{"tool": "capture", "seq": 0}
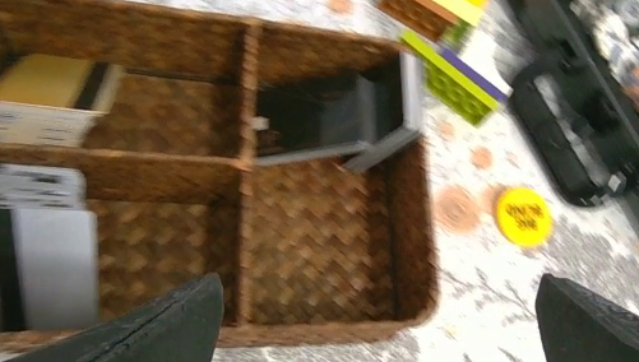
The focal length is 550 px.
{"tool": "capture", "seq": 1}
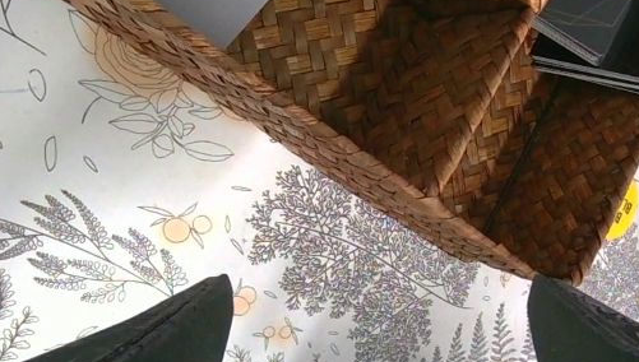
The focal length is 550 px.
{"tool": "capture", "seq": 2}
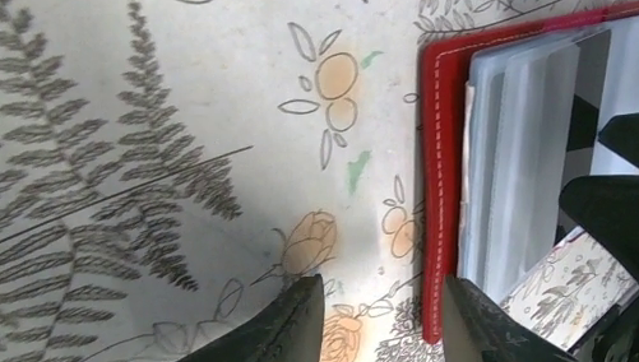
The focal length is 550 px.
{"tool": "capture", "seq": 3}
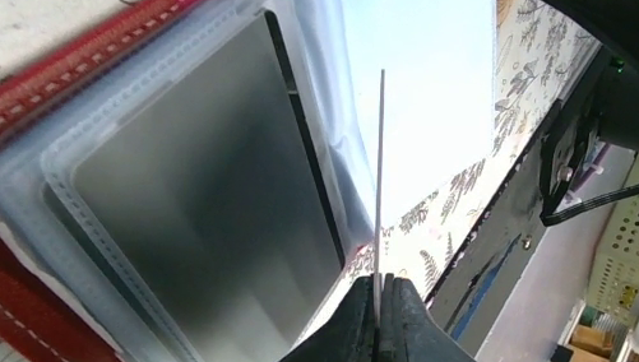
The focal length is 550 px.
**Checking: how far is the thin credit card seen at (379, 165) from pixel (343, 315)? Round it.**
6 centimetres

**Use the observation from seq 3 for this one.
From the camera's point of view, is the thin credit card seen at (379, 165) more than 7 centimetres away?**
yes

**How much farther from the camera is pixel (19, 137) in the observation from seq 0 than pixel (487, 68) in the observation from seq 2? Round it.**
16 centimetres

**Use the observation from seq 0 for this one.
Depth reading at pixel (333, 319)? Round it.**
37 centimetres

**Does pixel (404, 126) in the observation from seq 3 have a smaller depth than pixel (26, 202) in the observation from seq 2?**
no

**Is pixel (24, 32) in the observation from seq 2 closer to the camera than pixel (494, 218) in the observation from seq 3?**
yes

